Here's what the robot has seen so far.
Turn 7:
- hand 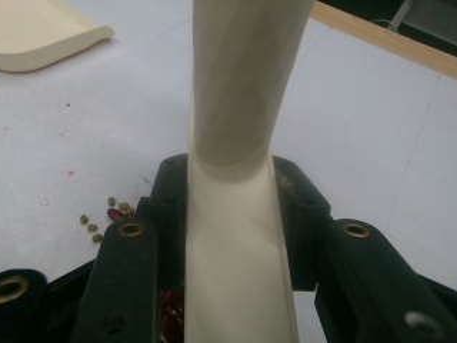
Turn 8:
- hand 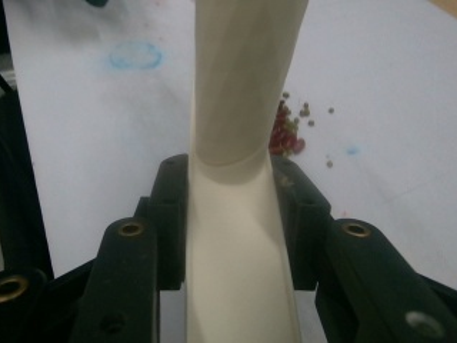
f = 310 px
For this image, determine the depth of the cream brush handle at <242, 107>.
8.2 cm

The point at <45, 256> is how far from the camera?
21.7 cm

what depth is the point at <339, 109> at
28.2 cm

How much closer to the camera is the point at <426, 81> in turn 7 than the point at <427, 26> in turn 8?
6.8 cm

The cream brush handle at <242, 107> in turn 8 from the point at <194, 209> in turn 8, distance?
3.1 cm

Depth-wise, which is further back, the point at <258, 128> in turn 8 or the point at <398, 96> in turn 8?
the point at <398, 96> in turn 8

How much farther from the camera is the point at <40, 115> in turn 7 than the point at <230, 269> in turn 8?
13.1 cm

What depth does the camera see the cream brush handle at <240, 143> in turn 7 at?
9.1 cm

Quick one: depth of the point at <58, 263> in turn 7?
15.3 cm

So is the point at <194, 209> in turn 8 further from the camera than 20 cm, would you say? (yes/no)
no

